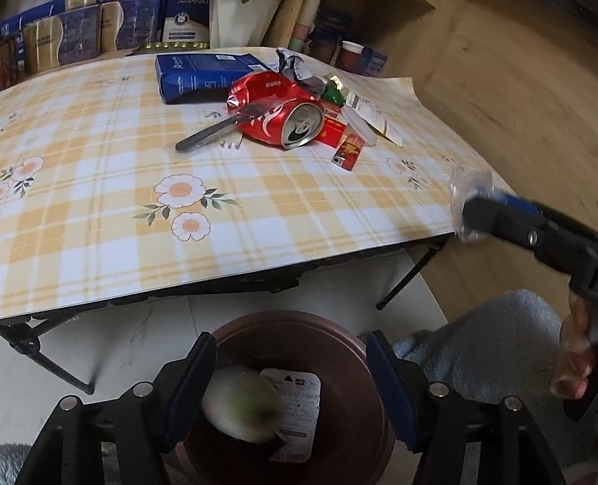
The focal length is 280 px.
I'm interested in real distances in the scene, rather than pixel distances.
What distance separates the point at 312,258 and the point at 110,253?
135 mm

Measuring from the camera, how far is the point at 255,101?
10.37 inches

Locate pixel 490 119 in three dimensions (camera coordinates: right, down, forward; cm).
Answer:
(56.8, -37.6, 61.5)

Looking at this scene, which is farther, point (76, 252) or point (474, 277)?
point (474, 277)

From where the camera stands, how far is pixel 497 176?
0.551 meters

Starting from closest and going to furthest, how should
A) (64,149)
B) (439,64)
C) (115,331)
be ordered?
1. (64,149)
2. (115,331)
3. (439,64)

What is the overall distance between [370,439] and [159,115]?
468 mm

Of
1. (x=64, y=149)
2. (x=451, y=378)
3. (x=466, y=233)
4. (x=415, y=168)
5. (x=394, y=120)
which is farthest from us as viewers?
(x=394, y=120)

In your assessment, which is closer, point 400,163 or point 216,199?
point 216,199

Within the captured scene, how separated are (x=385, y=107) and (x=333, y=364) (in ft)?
1.657

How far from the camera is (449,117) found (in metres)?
0.738

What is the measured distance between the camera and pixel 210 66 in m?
0.294

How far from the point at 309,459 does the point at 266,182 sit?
43.0 cm

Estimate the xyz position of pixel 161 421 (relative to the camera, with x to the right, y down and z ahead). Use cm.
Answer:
(-3.8, 4.9, 5.8)

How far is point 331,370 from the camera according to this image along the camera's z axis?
15.03 inches

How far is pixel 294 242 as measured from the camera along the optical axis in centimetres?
19.5

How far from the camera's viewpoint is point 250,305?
692 millimetres

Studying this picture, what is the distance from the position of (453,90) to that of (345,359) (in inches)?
34.17

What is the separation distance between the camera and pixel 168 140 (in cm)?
23.1

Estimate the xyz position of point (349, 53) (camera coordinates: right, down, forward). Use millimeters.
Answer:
(153, -564, 670)

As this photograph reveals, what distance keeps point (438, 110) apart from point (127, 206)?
0.939m

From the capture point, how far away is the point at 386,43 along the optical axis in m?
0.749

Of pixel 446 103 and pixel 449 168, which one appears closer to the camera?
pixel 449 168
